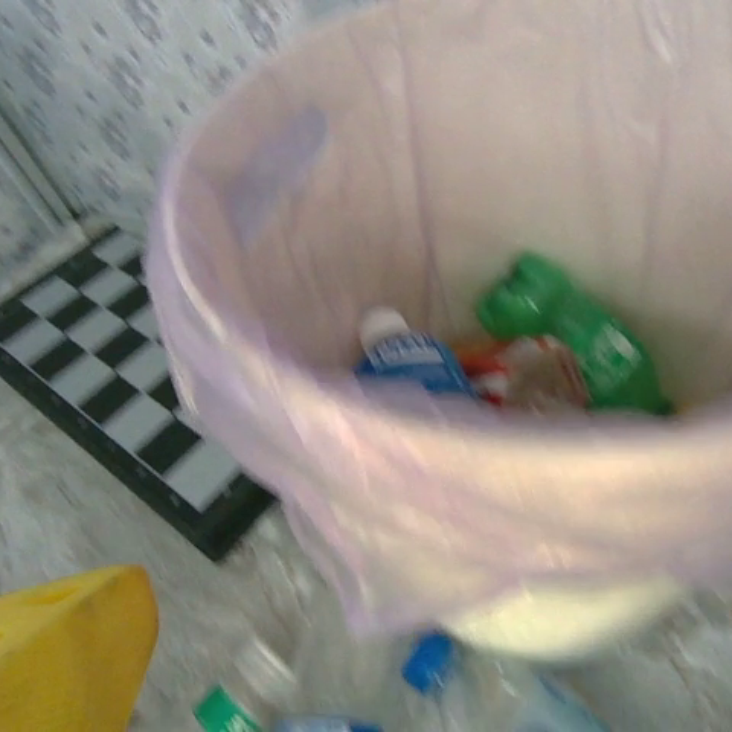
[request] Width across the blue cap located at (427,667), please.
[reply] 24 millimeters
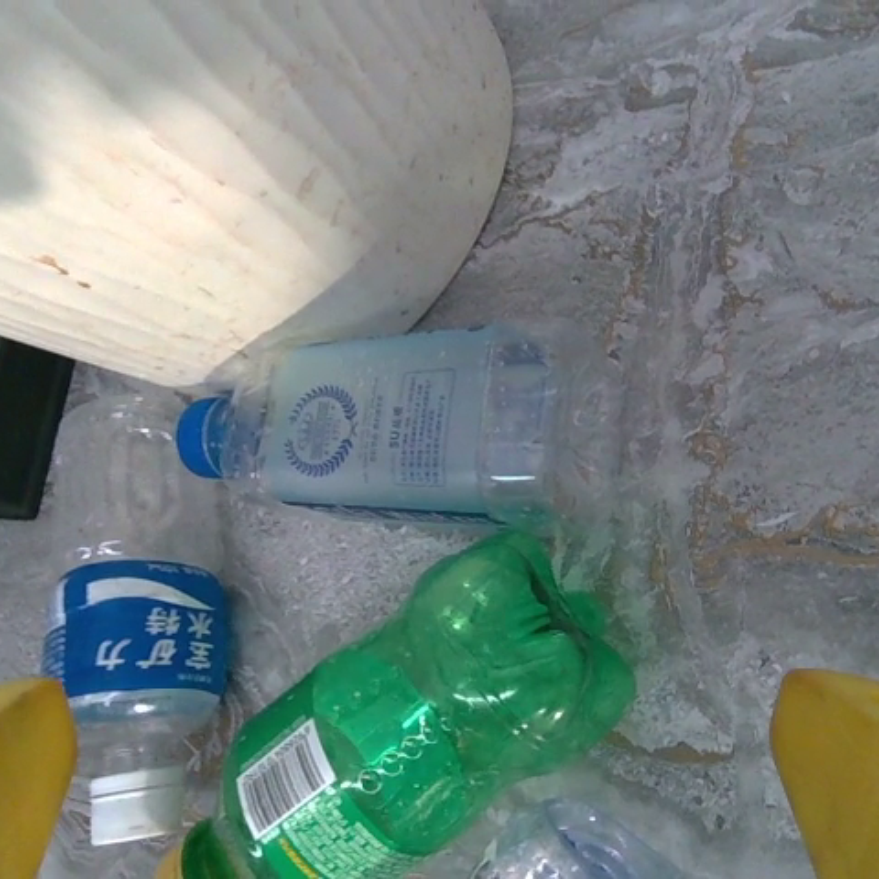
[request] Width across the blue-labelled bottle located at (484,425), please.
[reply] 54 millimeters
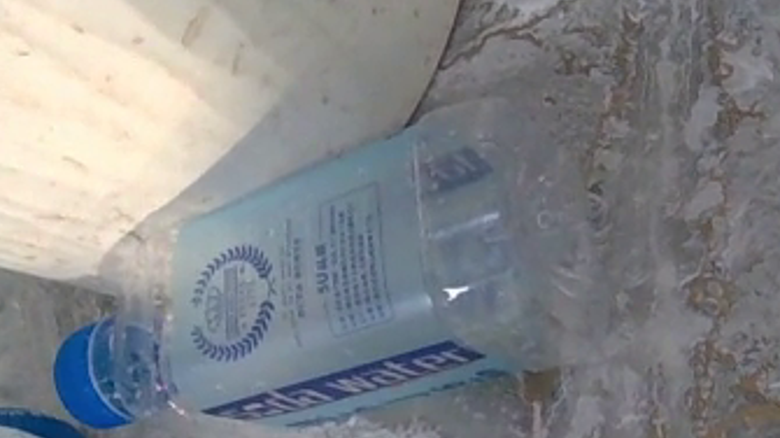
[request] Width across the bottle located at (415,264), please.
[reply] 61 millimeters
